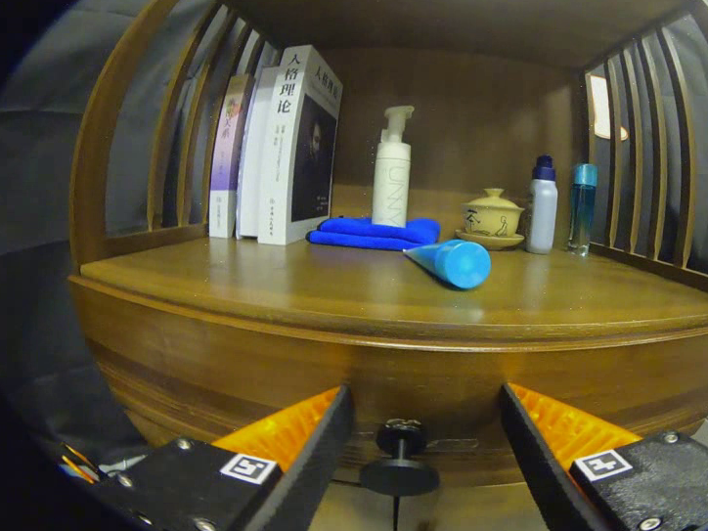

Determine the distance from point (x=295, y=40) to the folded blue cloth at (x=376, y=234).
41.2 centimeters
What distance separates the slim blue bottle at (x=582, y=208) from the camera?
33.6 centimeters
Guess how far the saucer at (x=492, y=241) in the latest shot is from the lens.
34.2 centimeters
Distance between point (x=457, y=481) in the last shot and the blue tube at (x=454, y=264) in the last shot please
15.6 centimeters
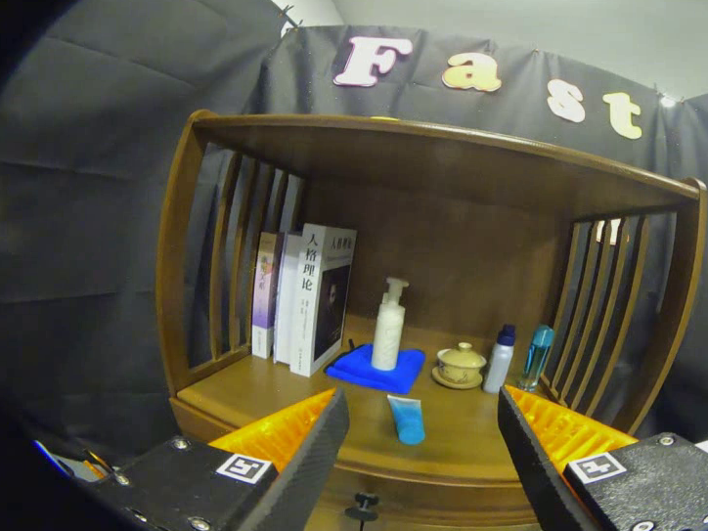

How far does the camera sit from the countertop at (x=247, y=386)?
41.8 centimeters
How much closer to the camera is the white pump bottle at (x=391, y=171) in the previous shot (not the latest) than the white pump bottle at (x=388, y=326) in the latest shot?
13.7 centimeters
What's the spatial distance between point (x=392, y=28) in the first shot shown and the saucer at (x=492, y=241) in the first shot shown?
39.0 centimeters
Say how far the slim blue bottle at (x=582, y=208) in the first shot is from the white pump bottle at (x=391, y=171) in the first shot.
25.8 centimeters
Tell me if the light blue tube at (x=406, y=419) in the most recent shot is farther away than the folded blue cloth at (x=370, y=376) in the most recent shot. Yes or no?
No
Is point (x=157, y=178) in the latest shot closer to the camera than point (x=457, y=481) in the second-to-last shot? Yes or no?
No
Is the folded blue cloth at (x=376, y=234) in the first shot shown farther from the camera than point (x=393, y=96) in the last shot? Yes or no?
No
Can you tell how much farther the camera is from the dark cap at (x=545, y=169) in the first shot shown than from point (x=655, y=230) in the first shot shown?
9.6 centimeters
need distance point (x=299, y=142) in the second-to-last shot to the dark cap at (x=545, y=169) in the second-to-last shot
29.2 centimeters
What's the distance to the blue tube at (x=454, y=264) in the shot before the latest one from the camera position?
19.1 centimeters
